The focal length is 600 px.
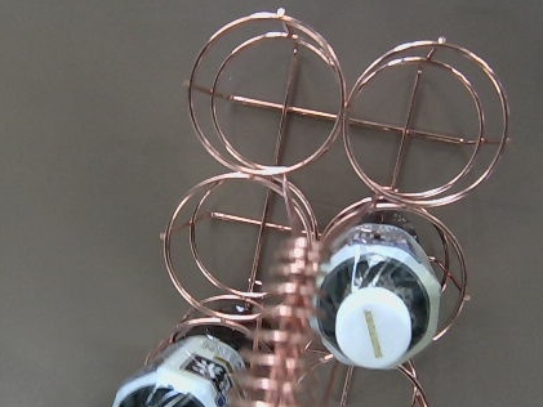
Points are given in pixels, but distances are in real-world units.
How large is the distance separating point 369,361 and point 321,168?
182mm

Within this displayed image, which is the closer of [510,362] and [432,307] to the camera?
[432,307]

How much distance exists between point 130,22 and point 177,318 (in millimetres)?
222

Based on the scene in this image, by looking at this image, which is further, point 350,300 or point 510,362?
point 510,362

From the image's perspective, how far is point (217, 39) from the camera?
433 millimetres

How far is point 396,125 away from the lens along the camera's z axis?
0.43m

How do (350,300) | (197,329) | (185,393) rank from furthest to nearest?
(197,329) → (185,393) → (350,300)

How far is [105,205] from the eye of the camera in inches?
18.05

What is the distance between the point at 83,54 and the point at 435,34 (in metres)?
0.25

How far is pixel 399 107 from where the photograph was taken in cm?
42.7

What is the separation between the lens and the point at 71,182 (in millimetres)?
459

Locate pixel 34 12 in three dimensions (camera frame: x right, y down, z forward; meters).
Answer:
(-0.173, -0.139, 0.449)

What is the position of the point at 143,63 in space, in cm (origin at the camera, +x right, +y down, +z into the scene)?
(-9.3, -10.1, 44.4)

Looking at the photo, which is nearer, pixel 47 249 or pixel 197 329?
pixel 197 329

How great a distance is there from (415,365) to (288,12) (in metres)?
0.27

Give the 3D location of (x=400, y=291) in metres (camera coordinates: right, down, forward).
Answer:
(0.063, 0.043, 0.292)

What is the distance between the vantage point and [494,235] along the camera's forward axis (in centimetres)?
42.8

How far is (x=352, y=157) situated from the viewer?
43.2 cm

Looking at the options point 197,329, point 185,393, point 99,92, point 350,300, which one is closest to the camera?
point 350,300

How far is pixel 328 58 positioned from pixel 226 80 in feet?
0.24

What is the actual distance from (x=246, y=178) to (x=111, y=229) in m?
0.11

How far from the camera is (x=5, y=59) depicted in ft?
1.49

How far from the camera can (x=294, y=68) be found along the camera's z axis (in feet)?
1.42
